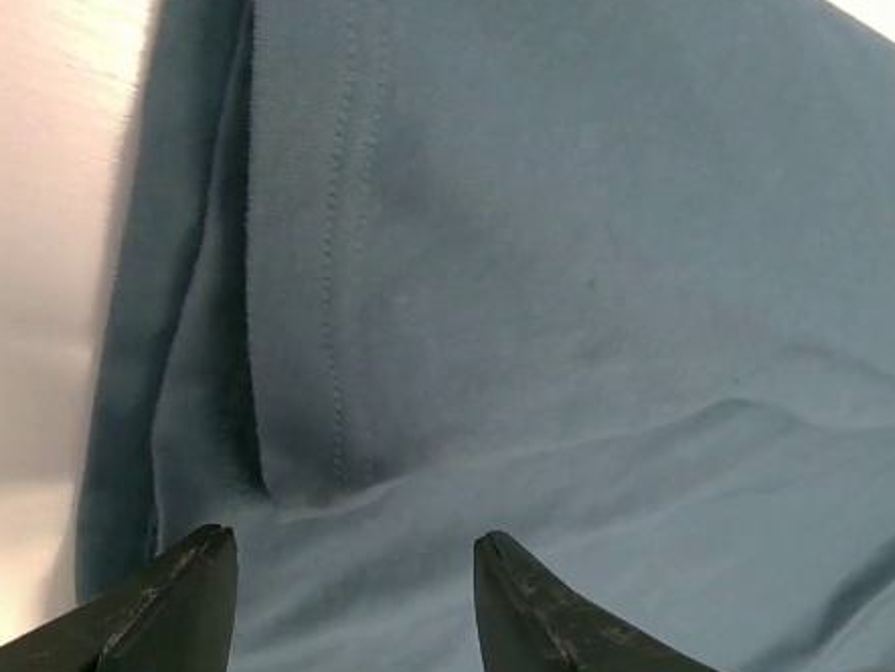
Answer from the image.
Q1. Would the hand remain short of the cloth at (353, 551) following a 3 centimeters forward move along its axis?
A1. No.

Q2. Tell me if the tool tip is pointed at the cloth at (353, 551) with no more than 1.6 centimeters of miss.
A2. No.

